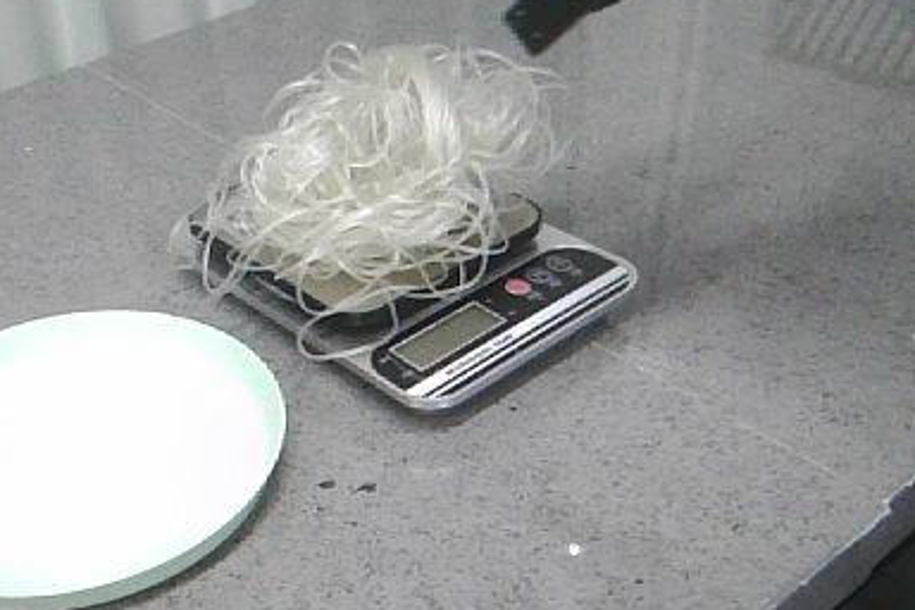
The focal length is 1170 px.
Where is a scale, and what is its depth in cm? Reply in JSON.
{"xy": [544, 289], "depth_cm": 54.9}
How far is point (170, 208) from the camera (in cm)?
67.9
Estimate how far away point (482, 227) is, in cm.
54.4
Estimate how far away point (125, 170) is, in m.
0.722
